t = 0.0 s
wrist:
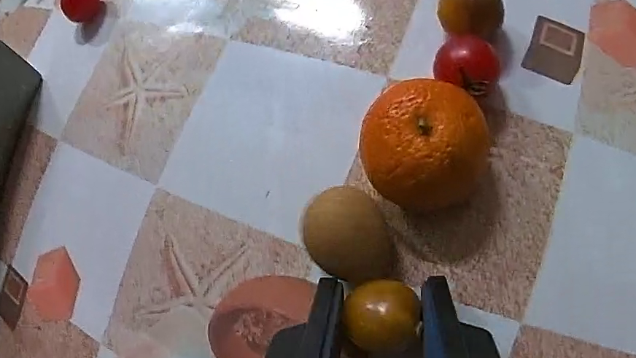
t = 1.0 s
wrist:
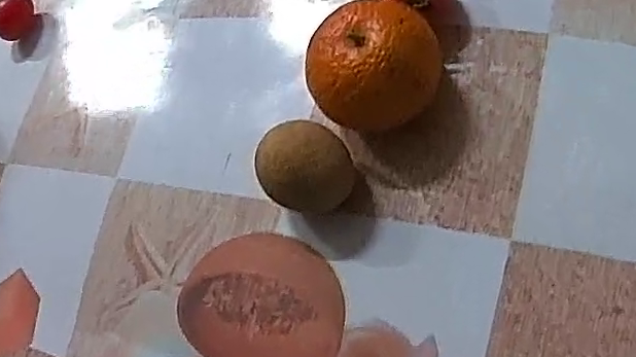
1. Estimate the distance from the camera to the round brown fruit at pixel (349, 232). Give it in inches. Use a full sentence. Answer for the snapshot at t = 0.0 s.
The round brown fruit at pixel (349, 232) appears at a camera distance of 5 inches.
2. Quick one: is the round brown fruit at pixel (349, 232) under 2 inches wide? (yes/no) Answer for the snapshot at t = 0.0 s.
Yes.
